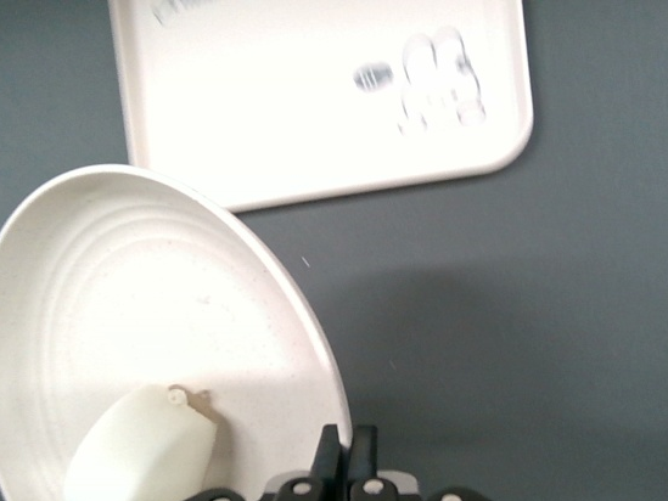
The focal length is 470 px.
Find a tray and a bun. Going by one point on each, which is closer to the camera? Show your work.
Tray: pixel (281, 111), depth: about 35.1 cm
Bun: pixel (138, 467), depth: about 18.4 cm
Comparison: 18.4 < 35.1
Answer: bun
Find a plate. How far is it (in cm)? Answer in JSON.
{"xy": [125, 304], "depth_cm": 19.8}
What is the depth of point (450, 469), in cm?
34.1
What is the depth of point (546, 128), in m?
0.310
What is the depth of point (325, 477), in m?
0.129
